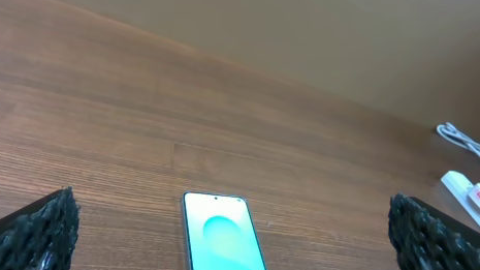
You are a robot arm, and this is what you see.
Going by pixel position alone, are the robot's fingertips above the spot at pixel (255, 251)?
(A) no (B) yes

B

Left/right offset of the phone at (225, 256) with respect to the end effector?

left: 1.3 centimetres

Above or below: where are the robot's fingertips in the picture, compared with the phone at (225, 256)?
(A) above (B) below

A

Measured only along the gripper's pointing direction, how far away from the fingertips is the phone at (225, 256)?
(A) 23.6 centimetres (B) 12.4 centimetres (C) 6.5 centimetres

B

